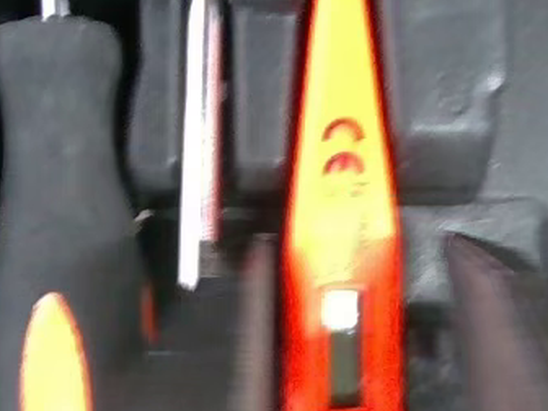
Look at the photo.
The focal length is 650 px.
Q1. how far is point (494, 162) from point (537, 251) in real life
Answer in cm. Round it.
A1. 2 cm

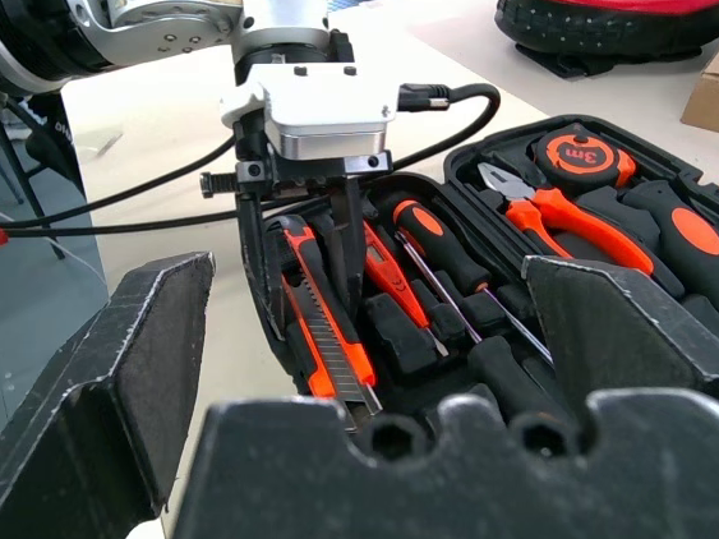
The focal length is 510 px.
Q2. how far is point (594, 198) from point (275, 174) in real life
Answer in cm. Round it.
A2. 21 cm

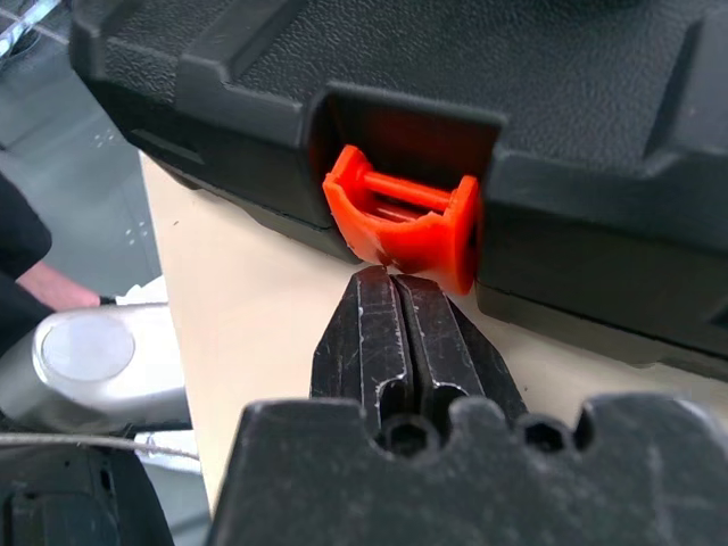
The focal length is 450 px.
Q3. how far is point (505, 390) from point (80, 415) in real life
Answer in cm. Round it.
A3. 29 cm

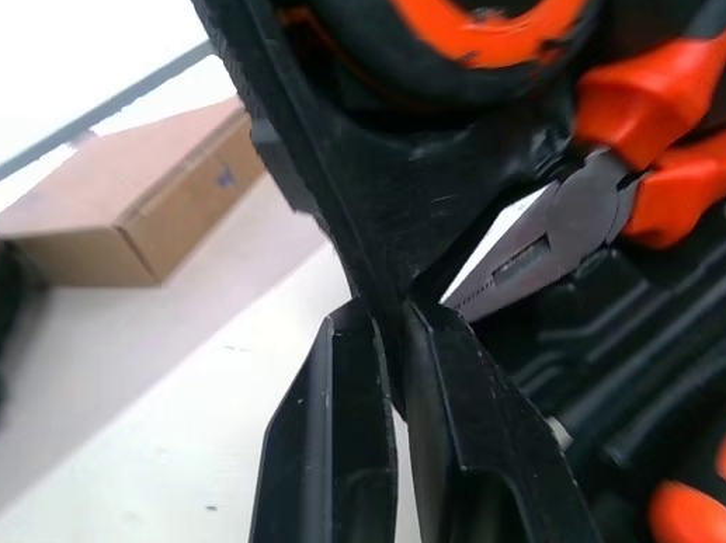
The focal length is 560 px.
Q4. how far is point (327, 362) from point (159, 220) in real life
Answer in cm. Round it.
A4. 25 cm

